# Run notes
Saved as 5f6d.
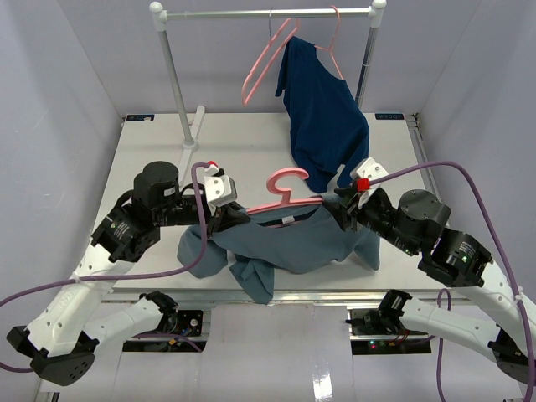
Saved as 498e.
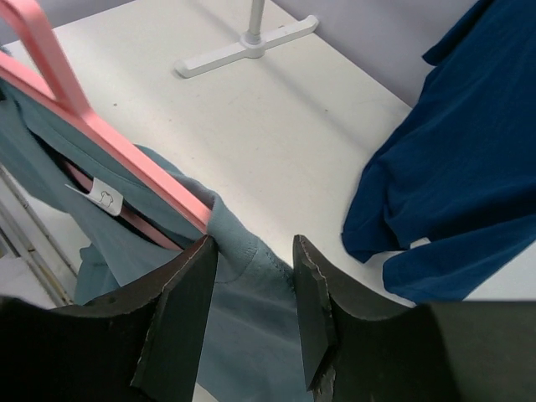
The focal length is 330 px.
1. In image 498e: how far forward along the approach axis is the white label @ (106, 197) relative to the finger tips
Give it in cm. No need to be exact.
4
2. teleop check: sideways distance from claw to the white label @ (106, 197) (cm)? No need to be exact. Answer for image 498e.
9 left
